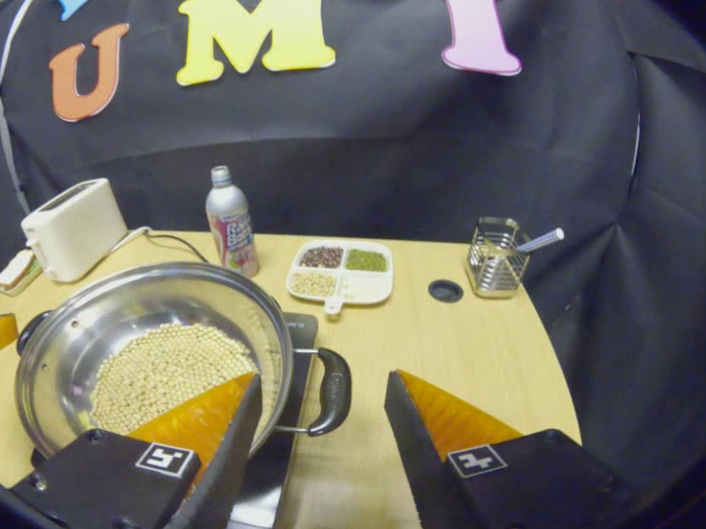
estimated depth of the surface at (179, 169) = 590 millimeters
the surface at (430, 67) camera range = 464 millimeters
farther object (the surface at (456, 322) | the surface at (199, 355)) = The surface at (456, 322)
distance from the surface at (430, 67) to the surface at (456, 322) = 517 millimeters
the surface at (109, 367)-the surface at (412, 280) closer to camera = The surface at (109, 367)
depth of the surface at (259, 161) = 589 millimeters
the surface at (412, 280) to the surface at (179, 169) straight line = 567 millimeters
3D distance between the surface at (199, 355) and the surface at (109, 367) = 114 millimeters
